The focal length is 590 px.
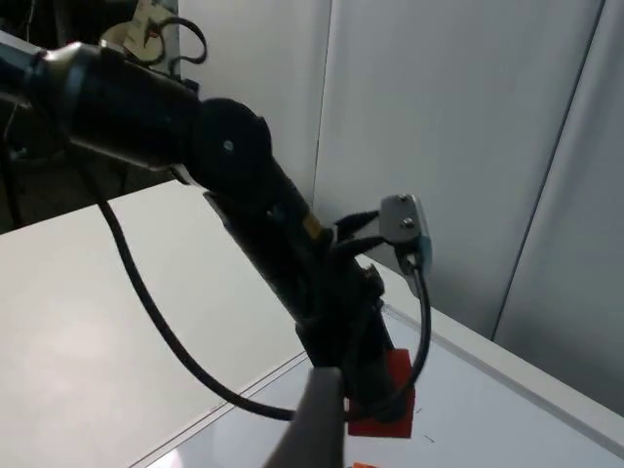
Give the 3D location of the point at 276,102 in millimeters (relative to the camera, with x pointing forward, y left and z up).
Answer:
(1053, 61, 263)

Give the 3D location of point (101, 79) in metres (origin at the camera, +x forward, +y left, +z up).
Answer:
(0.308, 0.108, 0.088)

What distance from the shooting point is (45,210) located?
257.6 cm

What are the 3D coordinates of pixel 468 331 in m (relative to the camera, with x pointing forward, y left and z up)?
(0.818, -0.216, -0.111)

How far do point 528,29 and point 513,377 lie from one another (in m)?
0.417

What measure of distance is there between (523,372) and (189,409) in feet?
1.358

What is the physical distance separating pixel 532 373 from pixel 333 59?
0.539 meters

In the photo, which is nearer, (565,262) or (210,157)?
(210,157)

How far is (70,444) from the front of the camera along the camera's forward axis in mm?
615

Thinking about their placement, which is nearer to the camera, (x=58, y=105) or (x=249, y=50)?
(x=58, y=105)

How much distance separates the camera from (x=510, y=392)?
722mm

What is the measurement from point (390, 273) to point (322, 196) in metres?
0.209

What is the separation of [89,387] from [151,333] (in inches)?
4.26

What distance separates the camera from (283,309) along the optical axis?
826 mm

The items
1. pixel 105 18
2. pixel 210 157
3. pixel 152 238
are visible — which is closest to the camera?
pixel 210 157

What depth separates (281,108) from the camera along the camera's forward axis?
105.0 centimetres

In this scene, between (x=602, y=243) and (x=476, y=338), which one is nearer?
(x=602, y=243)

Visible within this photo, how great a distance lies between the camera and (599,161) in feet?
2.246

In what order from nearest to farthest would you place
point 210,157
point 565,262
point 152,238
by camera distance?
point 210,157 → point 565,262 → point 152,238

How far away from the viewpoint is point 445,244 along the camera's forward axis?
0.890m

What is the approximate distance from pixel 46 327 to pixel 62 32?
2.499m

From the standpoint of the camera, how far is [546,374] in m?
0.759

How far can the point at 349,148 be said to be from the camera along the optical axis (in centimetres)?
96.4
